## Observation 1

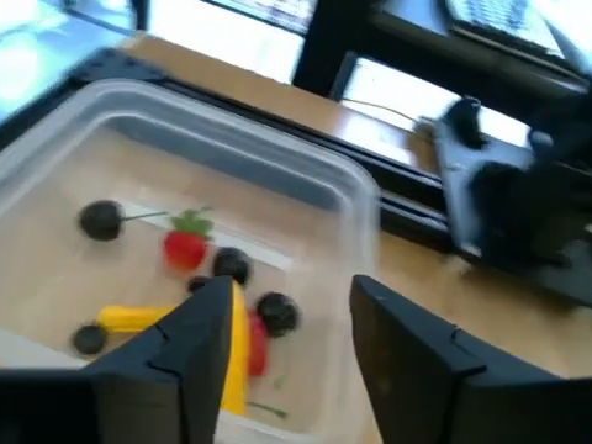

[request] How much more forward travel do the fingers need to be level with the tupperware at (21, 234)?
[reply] 11.8 cm
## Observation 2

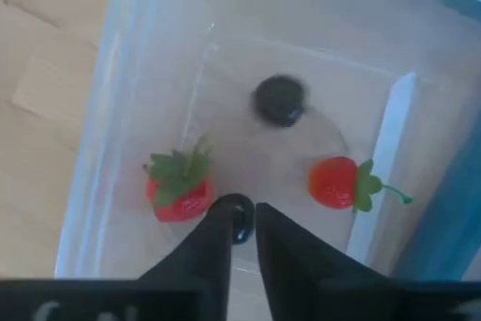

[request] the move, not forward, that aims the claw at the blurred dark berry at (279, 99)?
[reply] right 2.3 cm, up 3.3 cm
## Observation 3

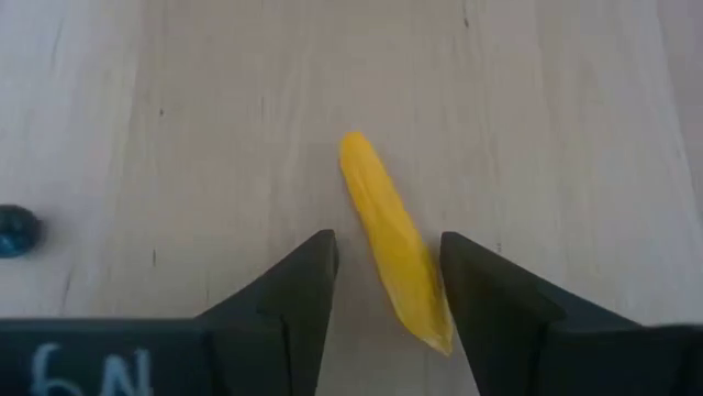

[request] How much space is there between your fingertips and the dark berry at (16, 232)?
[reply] 10.2 cm
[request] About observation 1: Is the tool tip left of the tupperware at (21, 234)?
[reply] no
